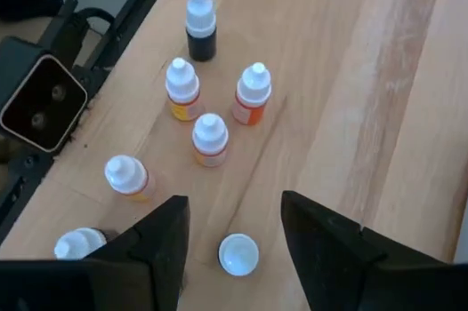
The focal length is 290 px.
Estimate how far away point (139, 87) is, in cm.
18.8
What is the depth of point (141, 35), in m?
0.20
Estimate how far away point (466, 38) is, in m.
0.19
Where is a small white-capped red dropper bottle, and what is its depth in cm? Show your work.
Position in the image: (210, 136)
Edge pixels: (192, 139), (228, 139)
Size in pixels = 228 - 192 = 36 px
Actual size ≈ 1.7 cm
Distance from the camera = focal length · actual size / size in pixels = 290 · 1.7 / 36 = 13.7 cm
